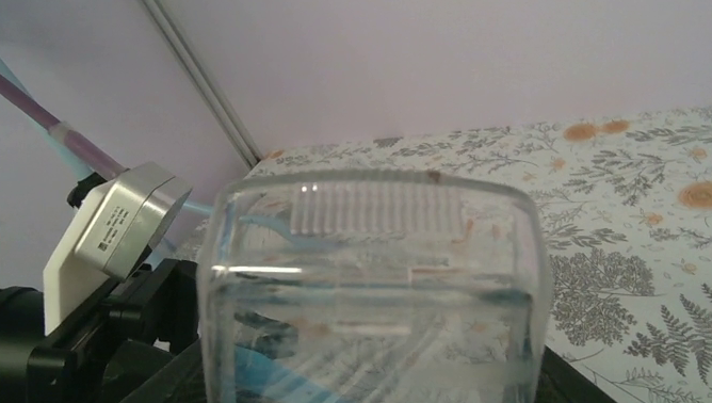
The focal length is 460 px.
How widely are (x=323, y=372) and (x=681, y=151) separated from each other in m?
0.55

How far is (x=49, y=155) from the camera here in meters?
0.68

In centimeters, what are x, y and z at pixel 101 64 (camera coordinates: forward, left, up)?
(75.3, 41.8, 22.5)

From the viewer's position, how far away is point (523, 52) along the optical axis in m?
0.58

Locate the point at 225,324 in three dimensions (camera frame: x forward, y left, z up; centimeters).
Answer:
(6.7, 1.9, -1.8)

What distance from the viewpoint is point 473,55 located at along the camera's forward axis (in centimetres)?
61.6

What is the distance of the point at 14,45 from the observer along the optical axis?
65.6cm

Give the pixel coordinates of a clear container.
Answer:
(376, 261)

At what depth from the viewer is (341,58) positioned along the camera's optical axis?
0.72m

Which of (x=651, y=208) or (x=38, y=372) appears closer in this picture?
(x=38, y=372)

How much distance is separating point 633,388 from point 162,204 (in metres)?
0.34

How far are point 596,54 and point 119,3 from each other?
2.457 ft

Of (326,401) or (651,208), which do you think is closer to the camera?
(326,401)

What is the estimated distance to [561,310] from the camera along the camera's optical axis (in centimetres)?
39.6

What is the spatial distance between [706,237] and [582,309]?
5.01 inches

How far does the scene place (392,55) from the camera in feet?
2.22

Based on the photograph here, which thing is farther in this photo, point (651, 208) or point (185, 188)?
point (651, 208)

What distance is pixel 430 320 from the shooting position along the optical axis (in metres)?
0.06
